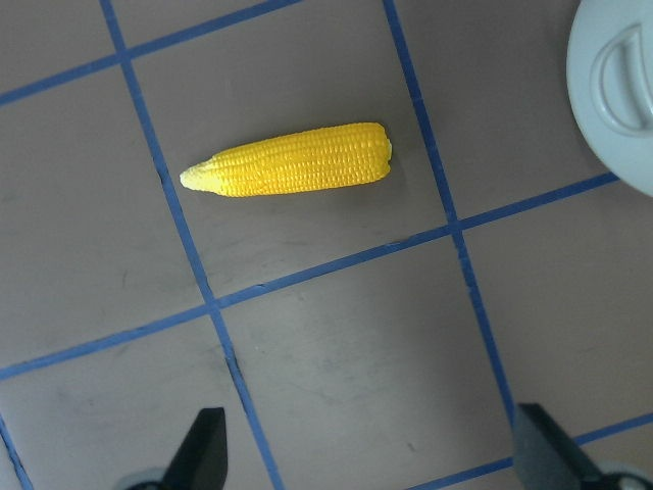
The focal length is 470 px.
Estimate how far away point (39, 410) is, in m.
0.456
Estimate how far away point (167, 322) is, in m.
0.446
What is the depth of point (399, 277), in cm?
44.0
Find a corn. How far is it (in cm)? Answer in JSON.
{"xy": [350, 153], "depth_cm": 38.4}
